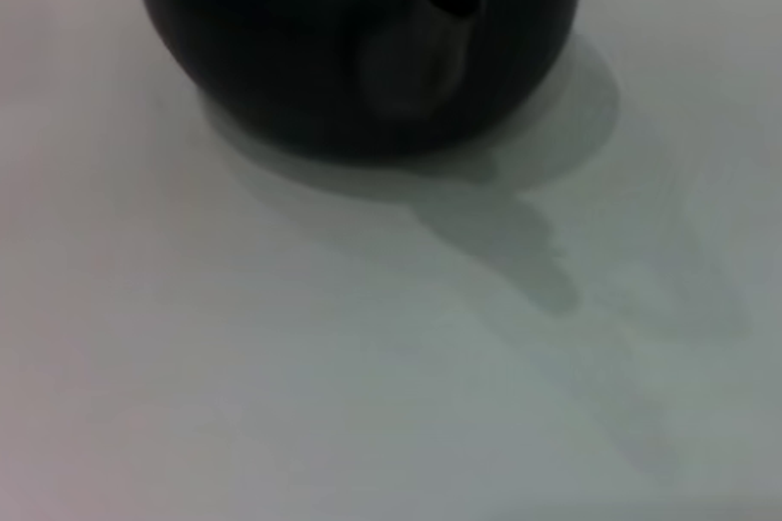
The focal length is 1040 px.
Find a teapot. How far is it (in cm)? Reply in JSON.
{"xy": [355, 31], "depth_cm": 26.4}
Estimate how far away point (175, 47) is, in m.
0.29
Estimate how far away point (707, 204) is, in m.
0.32
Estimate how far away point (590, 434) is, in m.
0.26
